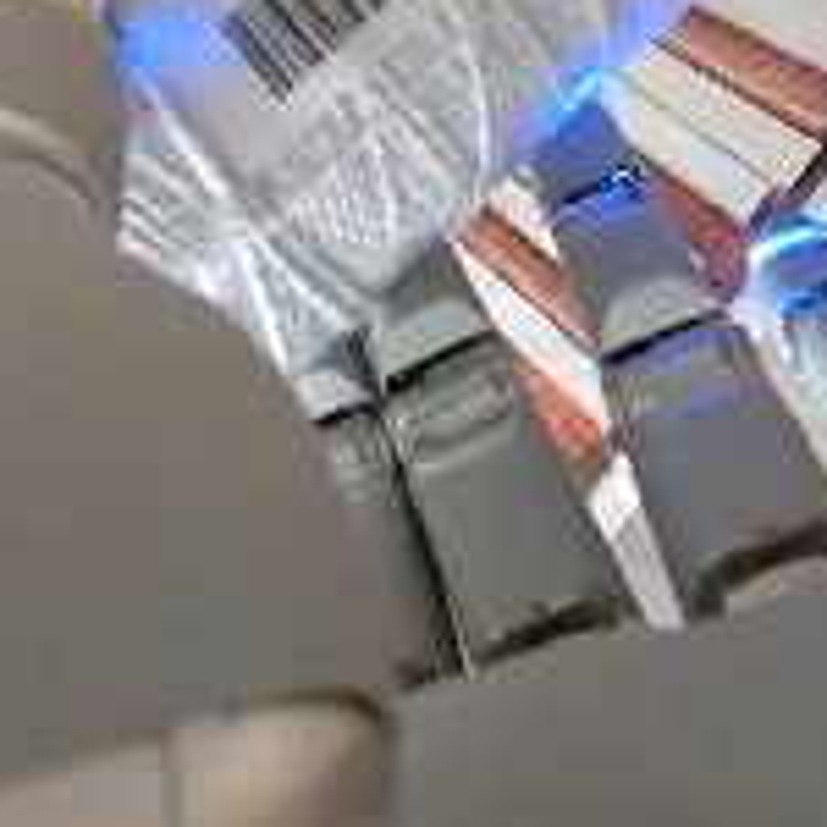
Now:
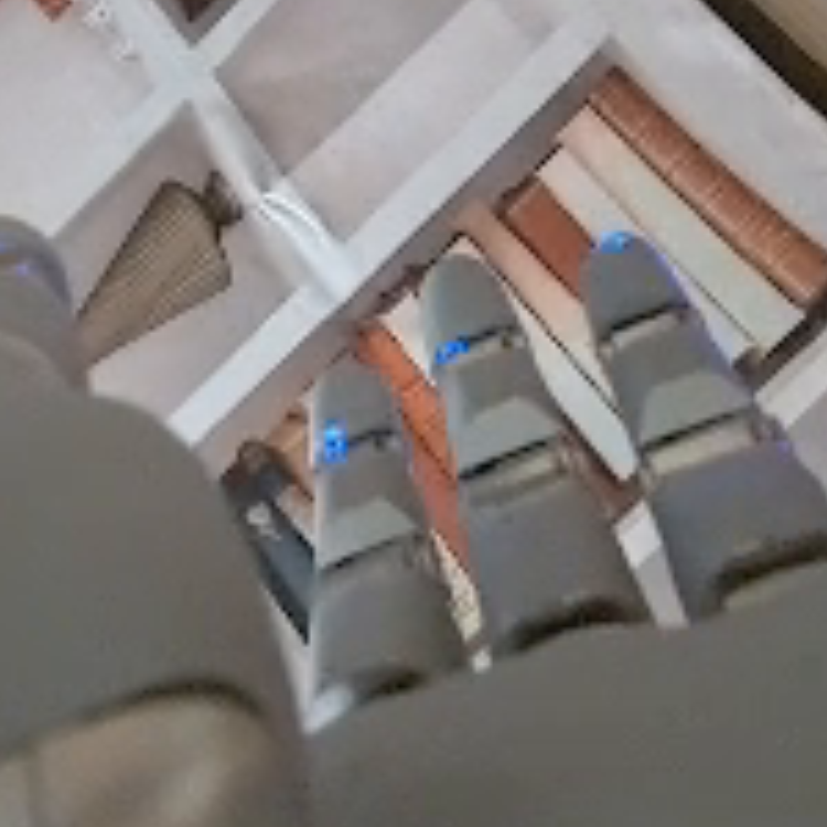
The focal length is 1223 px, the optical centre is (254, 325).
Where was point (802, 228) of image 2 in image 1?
[805, 59]
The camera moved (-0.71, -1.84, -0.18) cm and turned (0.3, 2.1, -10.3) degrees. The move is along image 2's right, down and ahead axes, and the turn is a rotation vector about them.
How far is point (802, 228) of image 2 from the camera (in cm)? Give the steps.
Match in image 1: (805, 59)
Lens distortion: small, but non-square pixels can throw off triangulation
Estimated depth ≈ 47.4 cm
